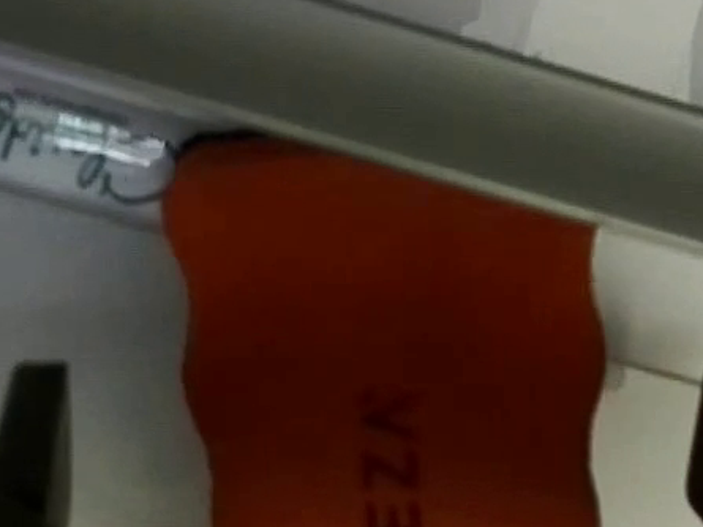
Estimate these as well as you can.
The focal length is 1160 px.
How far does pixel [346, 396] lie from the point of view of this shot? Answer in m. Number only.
0.154
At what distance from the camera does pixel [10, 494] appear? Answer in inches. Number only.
4.7
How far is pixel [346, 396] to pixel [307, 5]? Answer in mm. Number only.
55
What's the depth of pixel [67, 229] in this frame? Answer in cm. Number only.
17.5
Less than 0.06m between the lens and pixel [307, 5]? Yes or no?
No.
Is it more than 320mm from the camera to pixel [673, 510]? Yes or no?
No.
